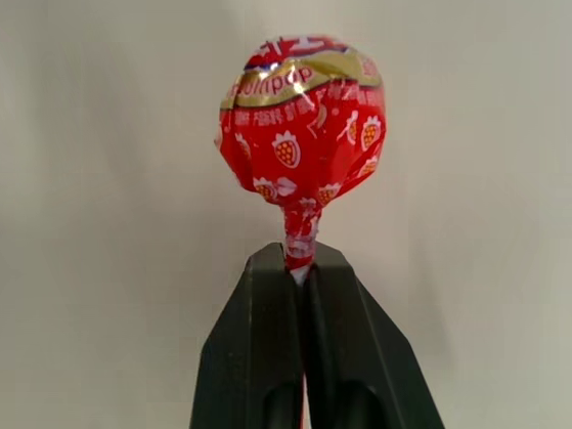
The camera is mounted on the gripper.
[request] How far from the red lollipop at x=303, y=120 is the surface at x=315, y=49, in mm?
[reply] 14 mm
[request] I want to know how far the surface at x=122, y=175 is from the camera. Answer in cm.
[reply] 10.3 cm
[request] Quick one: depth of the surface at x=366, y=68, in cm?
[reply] 7.1 cm
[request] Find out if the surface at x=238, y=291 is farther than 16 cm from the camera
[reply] No
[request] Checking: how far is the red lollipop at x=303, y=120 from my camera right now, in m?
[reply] 0.066 m
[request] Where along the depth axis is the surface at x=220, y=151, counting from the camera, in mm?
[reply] 73 mm
